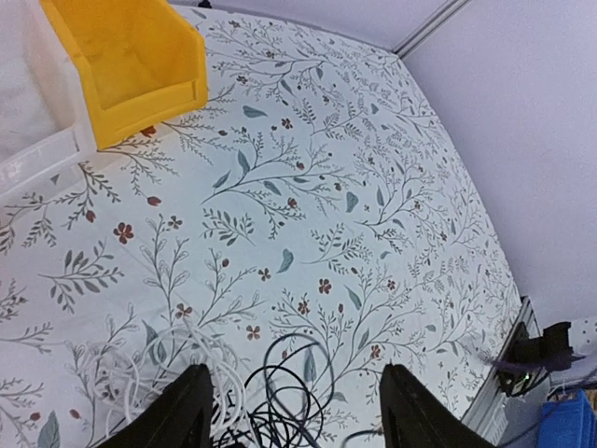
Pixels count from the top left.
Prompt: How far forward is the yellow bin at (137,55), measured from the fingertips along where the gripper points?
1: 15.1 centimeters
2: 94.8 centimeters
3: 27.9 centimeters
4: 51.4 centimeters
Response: 3

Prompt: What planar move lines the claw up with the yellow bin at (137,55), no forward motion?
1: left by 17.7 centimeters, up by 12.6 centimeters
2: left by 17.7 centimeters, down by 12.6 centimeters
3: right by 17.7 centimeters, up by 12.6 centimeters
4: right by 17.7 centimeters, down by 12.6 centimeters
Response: 1

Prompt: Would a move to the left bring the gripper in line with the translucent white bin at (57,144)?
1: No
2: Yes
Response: 2

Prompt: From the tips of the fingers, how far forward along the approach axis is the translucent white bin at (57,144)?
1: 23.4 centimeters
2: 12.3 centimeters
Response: 2

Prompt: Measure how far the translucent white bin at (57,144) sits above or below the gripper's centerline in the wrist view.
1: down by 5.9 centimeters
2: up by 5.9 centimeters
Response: 2

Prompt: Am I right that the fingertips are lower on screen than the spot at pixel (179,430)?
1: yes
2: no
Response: 2

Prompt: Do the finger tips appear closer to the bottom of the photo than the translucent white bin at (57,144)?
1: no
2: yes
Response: 2

